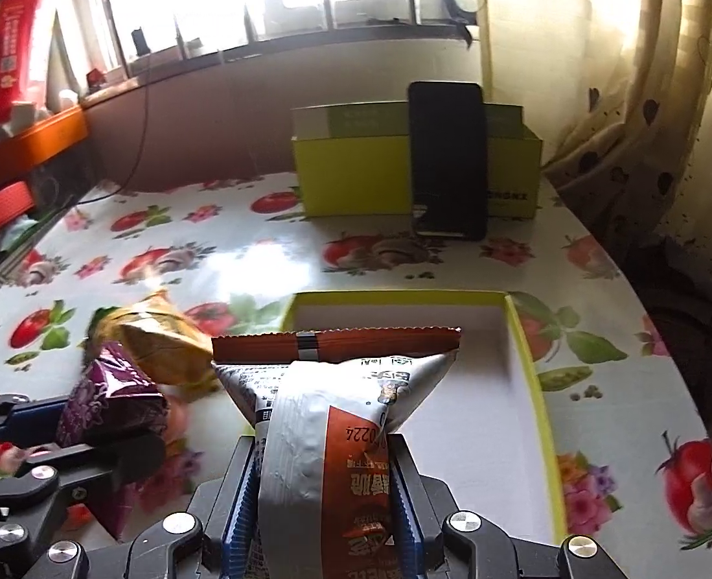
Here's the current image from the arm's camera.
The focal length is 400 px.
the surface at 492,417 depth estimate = 22 centimetres
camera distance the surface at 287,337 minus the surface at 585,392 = -10 centimetres
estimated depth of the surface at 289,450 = 9 centimetres
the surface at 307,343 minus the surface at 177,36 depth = -45 centimetres
